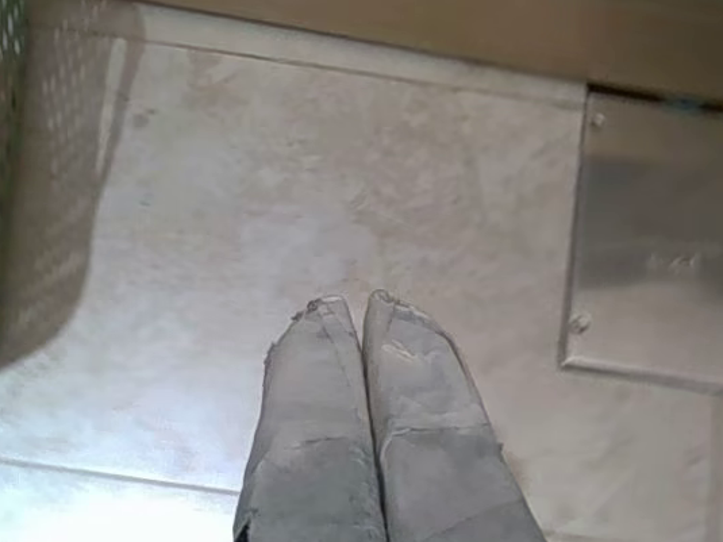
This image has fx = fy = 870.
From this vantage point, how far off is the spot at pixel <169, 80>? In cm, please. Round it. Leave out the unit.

73

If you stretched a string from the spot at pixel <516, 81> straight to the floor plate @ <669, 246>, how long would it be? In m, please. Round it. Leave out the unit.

0.18

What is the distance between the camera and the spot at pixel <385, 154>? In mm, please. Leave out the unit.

736

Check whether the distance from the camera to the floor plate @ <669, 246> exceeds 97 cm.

nope

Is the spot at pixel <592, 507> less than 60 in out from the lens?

yep

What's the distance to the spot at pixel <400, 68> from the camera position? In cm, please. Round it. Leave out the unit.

75

